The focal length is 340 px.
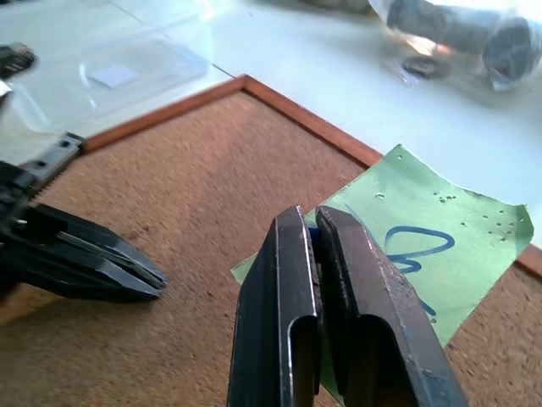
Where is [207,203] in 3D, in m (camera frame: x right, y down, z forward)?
(-0.038, 0.000, 0.218)

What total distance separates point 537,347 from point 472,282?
1.61 inches

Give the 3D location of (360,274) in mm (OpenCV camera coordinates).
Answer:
(18, 14, 65)

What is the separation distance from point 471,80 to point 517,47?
4.3 cm

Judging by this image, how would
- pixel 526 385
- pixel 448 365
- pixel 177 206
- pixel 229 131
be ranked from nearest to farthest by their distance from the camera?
1. pixel 448 365
2. pixel 526 385
3. pixel 177 206
4. pixel 229 131

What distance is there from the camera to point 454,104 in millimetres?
288

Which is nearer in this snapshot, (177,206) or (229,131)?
(177,206)

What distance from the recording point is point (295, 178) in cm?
23.2

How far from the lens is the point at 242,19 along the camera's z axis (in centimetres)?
43.9

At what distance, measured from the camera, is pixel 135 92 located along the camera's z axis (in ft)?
1.079

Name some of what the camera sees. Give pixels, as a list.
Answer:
- green note [428, 247]

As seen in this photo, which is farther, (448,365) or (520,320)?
(520,320)

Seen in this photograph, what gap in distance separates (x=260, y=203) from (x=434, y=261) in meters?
0.108

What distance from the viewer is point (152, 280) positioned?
0.562 ft

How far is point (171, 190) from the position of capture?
227 mm

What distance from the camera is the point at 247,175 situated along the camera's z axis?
0.236 m

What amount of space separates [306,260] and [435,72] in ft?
1.081

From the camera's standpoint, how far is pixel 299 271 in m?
0.066
